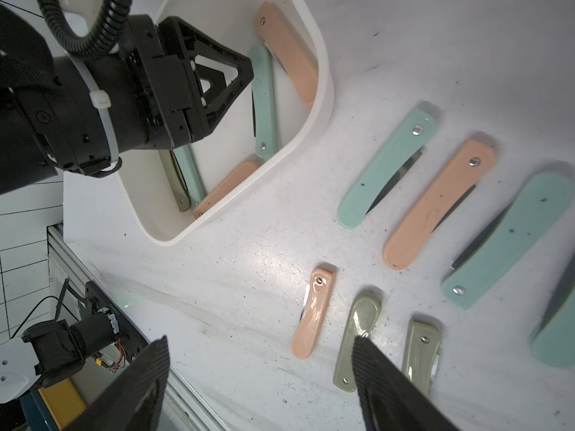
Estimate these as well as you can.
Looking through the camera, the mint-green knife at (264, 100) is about 235 mm away.
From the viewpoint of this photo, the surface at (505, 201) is 180 mm away.
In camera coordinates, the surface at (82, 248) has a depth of 464 mm.
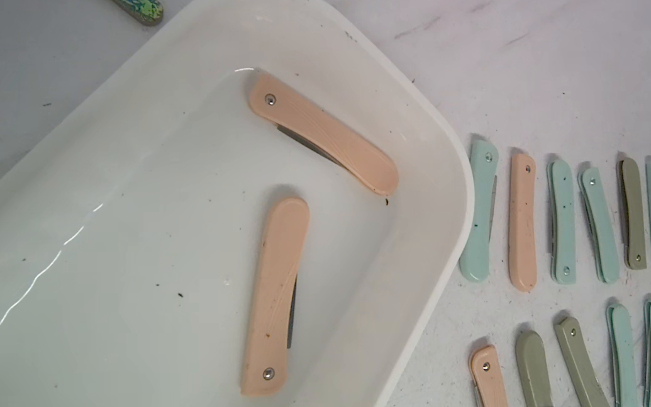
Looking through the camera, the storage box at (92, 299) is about 220 mm away.
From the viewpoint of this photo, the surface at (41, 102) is 225 mm away.
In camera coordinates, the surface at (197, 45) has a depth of 226 mm.
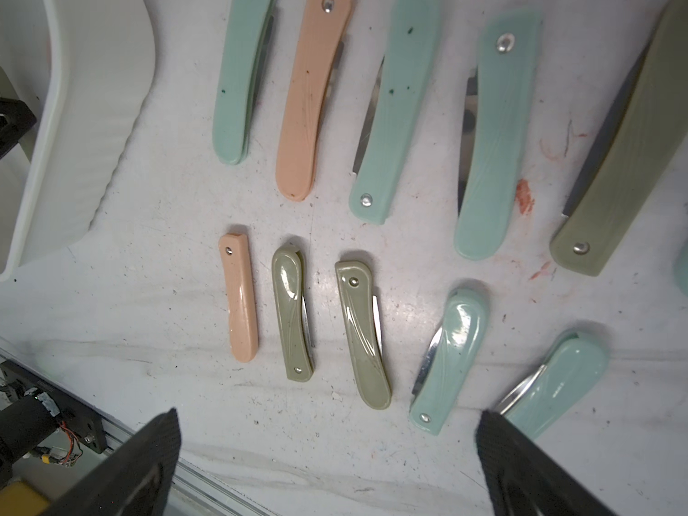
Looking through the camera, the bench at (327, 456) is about 259 mm away.
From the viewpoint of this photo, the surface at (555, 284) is 157 mm away.
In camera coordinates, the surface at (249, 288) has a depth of 215 mm.
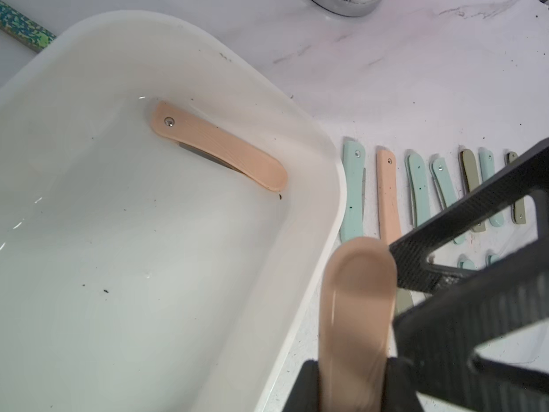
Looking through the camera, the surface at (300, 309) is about 174 mm away.
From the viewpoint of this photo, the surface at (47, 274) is 193 mm away.
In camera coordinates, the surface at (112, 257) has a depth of 205 mm.
